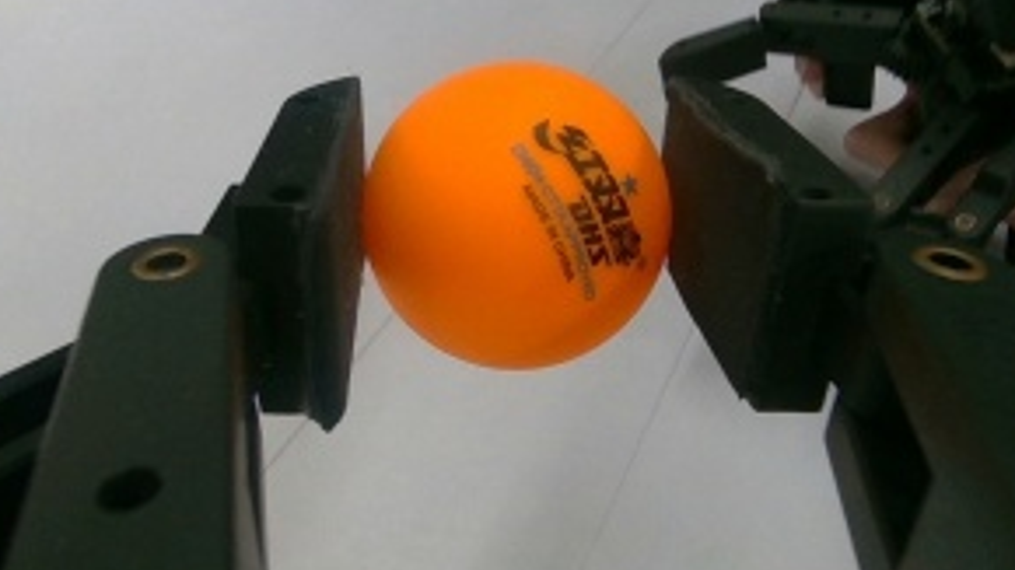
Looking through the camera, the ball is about 9.8 cm away.
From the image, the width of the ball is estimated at 4.4 cm.
